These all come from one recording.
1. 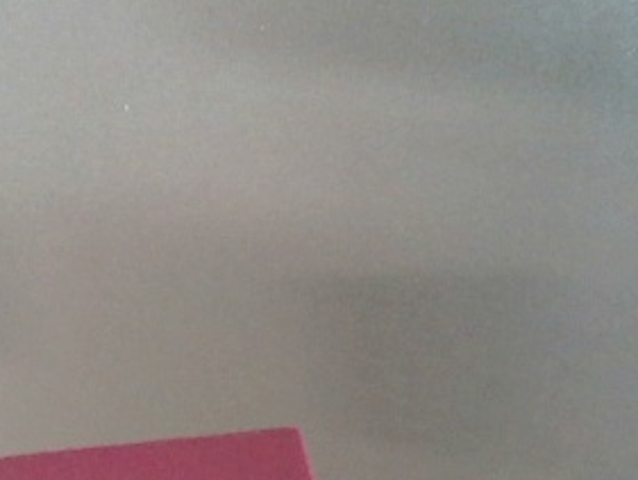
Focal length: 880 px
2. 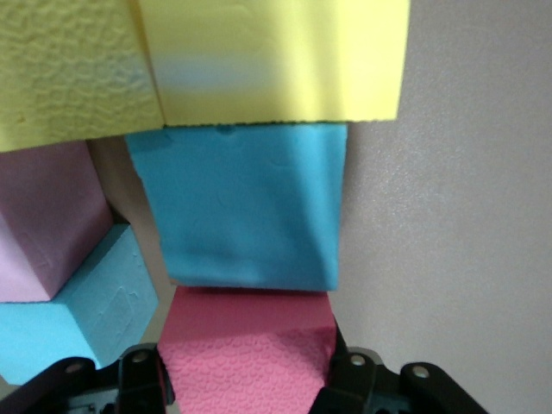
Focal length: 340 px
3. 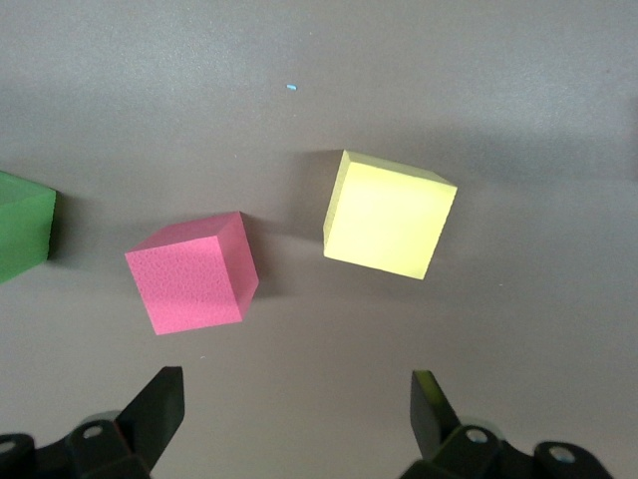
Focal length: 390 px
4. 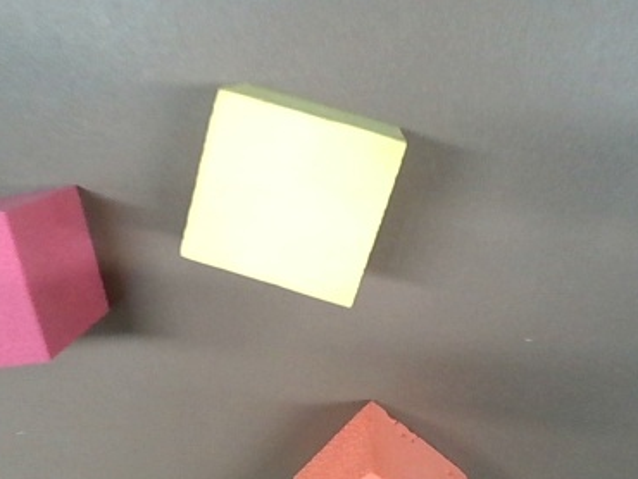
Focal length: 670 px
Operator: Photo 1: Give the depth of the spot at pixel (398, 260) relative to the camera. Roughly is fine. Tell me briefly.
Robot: 324 mm or so.
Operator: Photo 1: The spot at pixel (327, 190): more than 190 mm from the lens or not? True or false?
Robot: True.
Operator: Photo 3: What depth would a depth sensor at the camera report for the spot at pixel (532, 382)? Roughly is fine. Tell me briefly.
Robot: Looks like 336 mm.
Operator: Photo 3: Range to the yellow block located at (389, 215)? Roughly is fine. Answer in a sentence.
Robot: It's about 225 mm away.
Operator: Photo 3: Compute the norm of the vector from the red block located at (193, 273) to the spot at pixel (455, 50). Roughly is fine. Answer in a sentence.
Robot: It comes to 220 mm.
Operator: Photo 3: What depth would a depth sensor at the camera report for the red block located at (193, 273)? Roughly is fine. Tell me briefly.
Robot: Roughly 239 mm.
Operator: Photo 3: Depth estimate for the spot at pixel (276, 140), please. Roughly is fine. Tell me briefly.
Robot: About 269 mm from the camera.
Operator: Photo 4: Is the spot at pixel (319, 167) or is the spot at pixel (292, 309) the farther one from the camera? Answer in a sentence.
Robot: My answer is the spot at pixel (292, 309).
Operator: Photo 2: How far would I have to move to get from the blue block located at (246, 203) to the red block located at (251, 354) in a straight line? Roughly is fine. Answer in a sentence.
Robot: It comes to 53 mm.
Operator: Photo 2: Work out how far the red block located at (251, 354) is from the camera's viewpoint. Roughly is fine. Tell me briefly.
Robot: 114 mm or so.
